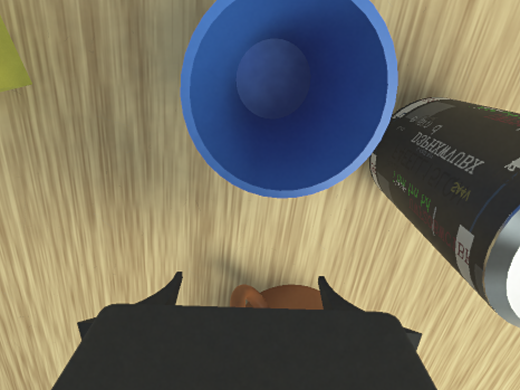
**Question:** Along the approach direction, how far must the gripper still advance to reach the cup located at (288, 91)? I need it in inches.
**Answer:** 2.9 inches

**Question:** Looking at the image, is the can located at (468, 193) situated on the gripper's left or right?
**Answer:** right

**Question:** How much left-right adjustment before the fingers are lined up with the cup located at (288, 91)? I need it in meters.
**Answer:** right 0.021 meters

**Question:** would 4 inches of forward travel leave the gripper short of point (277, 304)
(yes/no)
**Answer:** no

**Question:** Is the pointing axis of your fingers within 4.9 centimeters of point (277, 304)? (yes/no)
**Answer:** no

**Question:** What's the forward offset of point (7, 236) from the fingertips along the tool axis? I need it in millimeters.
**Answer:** 79 millimeters

